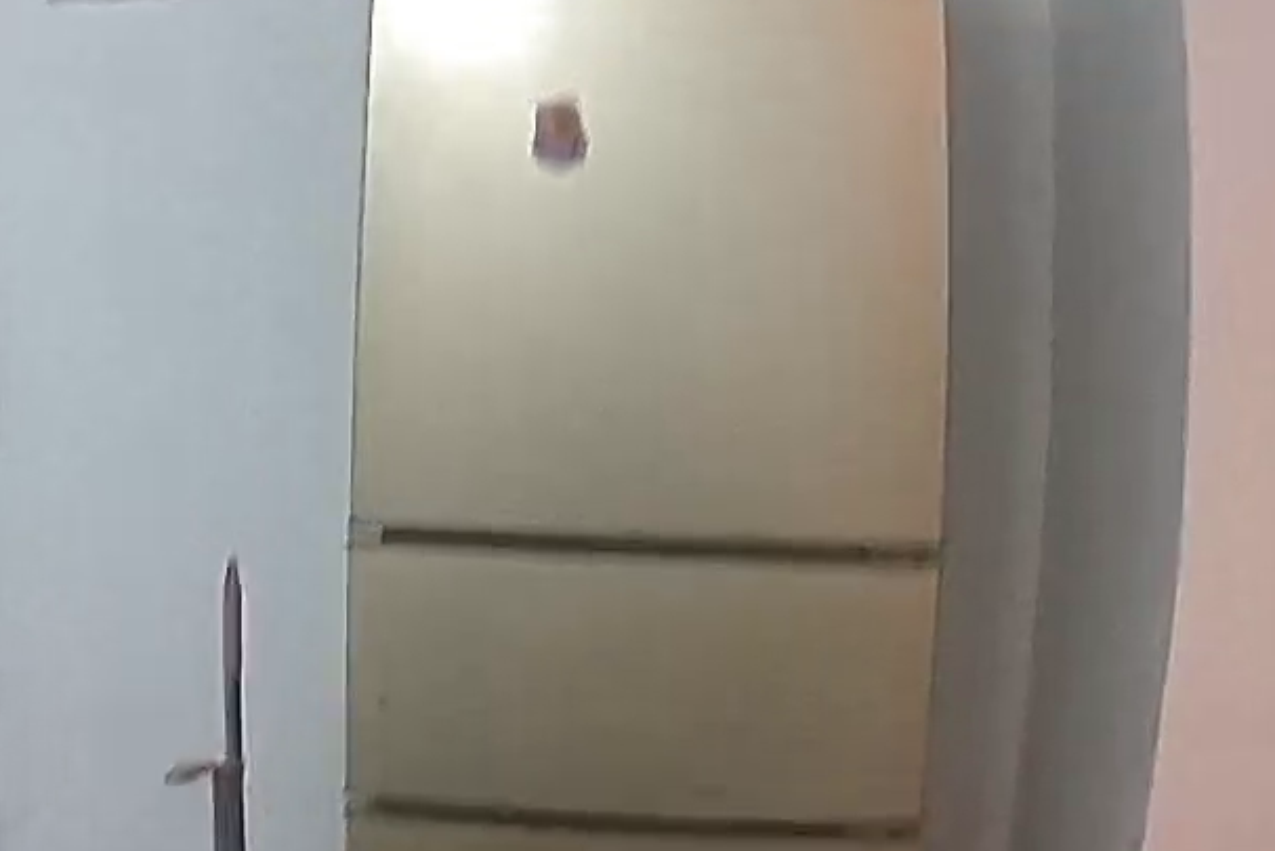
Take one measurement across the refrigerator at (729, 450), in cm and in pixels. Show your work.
Real size ≈ 51.3 cm
Edges: (353, 438), (941, 457)
Size in the image = √((941 - 353)² + (457 - 438)²) = 588 px
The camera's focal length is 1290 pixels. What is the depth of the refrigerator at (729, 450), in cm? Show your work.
Depth = focal length × real size / size in the image = 1290 × 51.3 / 588 = 112.5 cm
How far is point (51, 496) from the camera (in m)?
1.704
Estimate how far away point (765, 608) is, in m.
1.096
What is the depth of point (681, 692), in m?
1.108
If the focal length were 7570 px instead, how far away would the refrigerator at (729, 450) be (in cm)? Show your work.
Depth = focal length × real size / size in the image = 7570 × 51.3 / 588 = 660.4 cm
